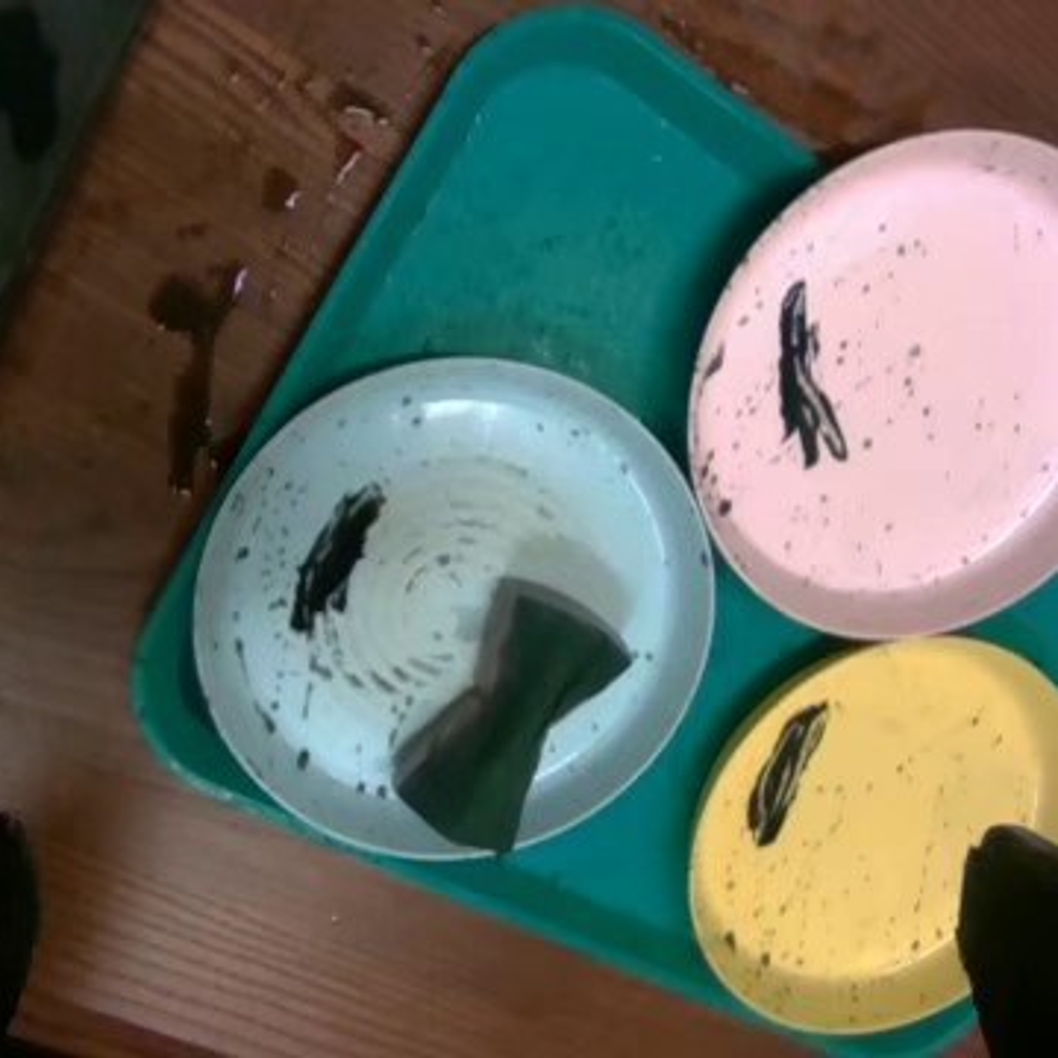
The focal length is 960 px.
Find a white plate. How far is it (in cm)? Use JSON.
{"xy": [930, 383], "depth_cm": 36.1}
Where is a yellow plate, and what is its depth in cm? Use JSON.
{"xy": [894, 833], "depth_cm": 42.0}
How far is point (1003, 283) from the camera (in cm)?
35.2
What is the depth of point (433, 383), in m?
0.333
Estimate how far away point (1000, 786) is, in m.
0.426
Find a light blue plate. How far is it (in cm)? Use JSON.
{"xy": [409, 515], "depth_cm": 34.3}
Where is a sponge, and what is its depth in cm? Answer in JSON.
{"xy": [509, 706], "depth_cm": 33.9}
